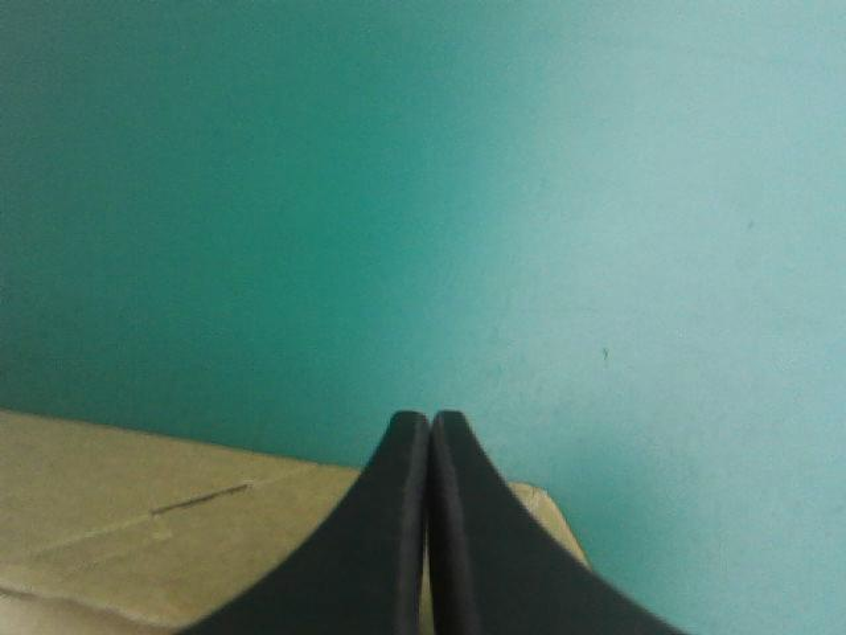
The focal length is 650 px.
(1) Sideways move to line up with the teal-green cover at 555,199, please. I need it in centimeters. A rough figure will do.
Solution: 6 cm right, approximately.
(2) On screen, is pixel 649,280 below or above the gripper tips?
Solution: Pixel 649,280 appears above the gripper tips in the photo.
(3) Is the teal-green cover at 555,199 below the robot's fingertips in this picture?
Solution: No.
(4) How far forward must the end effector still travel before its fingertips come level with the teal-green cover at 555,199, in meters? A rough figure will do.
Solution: Close to 0.21 m.
